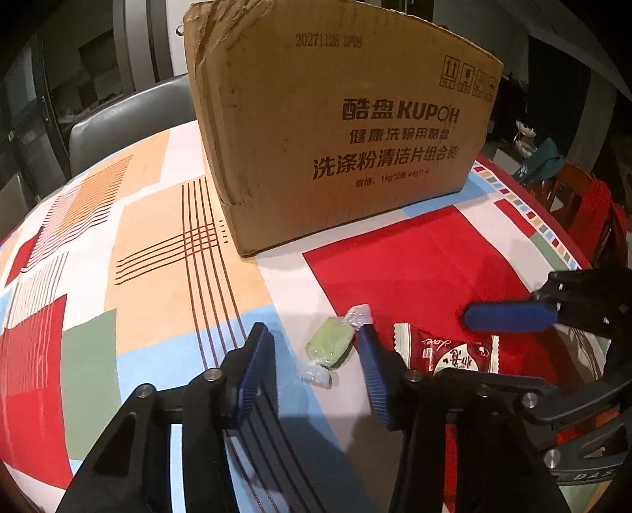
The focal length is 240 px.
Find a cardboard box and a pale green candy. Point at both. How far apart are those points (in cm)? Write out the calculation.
Cardboard box: at (334, 113), depth ~ 10.3 cm
Pale green candy: at (326, 348), depth ~ 11.6 cm
Offset across the image ~ 11.7 cm
Depth offset = 11.6 - 10.3 = 1.3 cm
Distance = sqrt(offset across the image**2 + depth offset**2) = sqrt(11.7**2 + 1.3**2) = 11.8 cm
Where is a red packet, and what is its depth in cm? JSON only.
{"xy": [426, 353], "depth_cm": 10.5}
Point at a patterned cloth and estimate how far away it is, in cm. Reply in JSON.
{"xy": [126, 283], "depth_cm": 14.5}
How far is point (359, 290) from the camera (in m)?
0.147
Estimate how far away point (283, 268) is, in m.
0.156
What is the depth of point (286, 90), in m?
0.085
